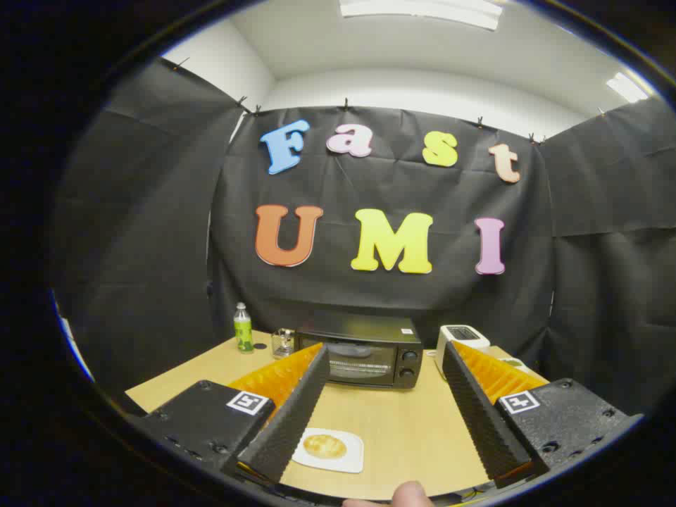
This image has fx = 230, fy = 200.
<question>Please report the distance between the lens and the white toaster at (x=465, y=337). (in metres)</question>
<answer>The white toaster at (x=465, y=337) sits about 0.566 metres away.</answer>
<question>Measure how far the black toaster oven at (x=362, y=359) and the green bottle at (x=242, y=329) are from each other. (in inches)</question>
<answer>Looks like 17.2 inches.</answer>
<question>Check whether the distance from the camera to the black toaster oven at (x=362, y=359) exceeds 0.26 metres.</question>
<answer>Yes.</answer>
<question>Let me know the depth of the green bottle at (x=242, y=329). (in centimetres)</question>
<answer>Around 69.8 centimetres.</answer>
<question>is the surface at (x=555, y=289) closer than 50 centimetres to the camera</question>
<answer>No.</answer>
